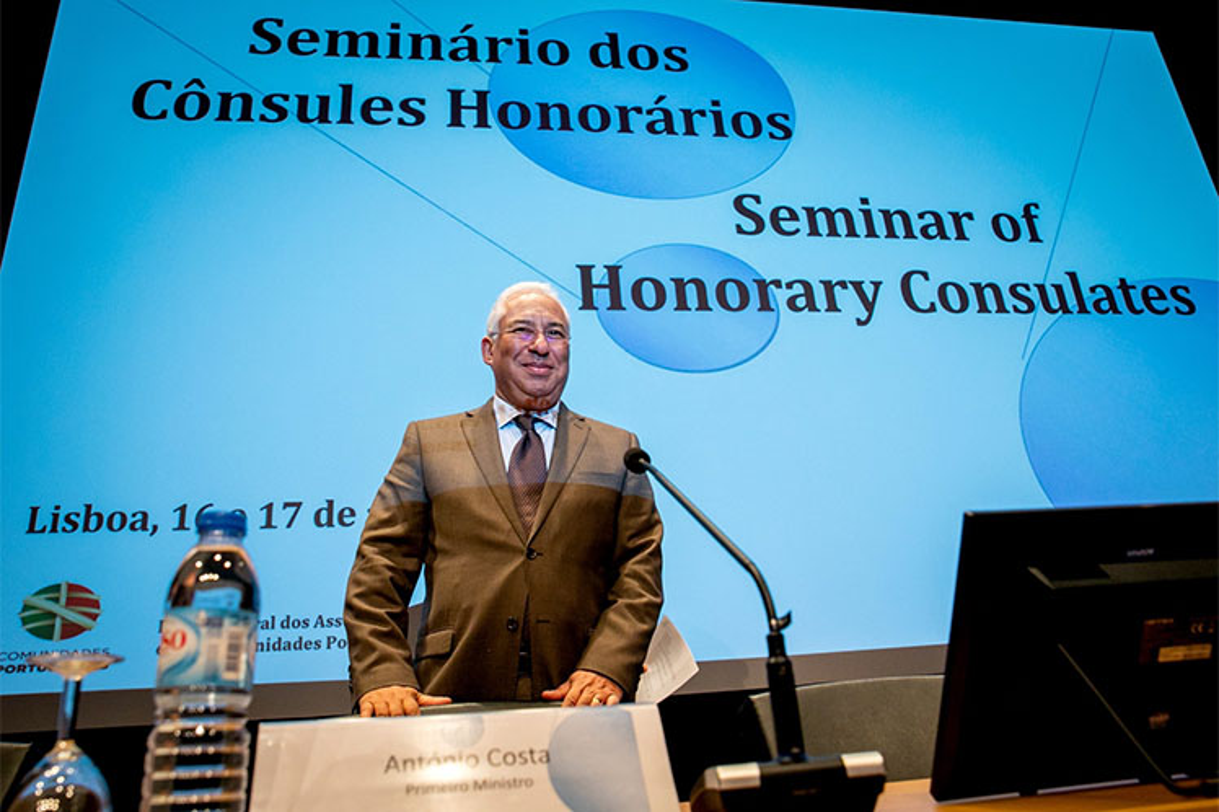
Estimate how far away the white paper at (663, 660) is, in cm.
152.6
